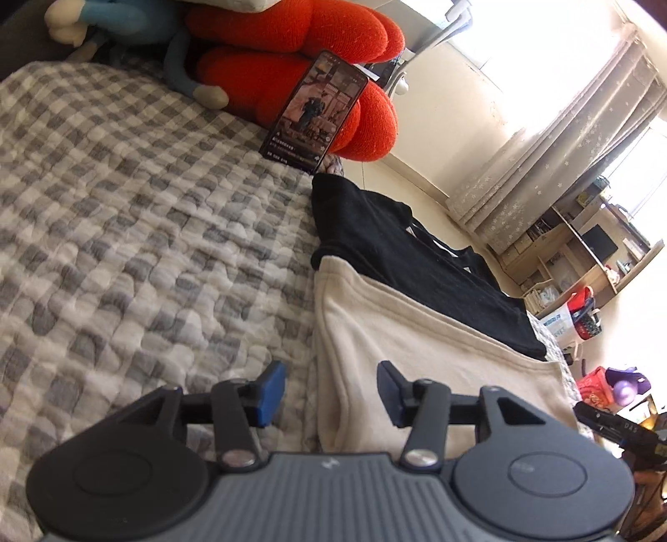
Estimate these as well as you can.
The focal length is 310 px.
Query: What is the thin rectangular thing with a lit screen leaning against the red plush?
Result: A phone
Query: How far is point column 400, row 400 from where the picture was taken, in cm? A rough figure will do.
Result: about 10 centimeters
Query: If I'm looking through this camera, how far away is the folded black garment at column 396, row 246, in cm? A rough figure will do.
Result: about 32 centimeters
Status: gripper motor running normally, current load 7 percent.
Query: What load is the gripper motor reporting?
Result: The gripper motor is reporting a load of 7 percent.
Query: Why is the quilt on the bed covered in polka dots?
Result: It's checked, not polka-dotted.
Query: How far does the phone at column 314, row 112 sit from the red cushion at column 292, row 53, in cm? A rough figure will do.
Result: about 13 centimeters
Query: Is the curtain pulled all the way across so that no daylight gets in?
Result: No, bright daylight is coming in around it.
